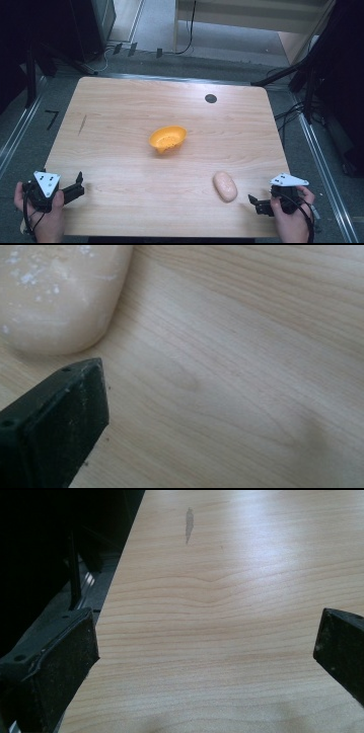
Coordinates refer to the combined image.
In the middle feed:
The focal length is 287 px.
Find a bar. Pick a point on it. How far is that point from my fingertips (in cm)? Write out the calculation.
Where the fingertips would meet: at (244, 369), depth ≈ 11.2 cm
Bar: at (63, 269), depth ≈ 11.8 cm
Forward = object depth − fingertip depth = 11.8 − 11.2 = 0.6 cm
Right of the fingertips ≈ -7.5 cm
Down from the fingertips ≈ -4.1 cm
Total distance = √(forward² + right² + down²) = √(0.6² + (-7.5)² + (-4.1)²) = 8.6 cm
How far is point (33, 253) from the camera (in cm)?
12.1
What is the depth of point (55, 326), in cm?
11.5
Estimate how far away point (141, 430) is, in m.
0.121
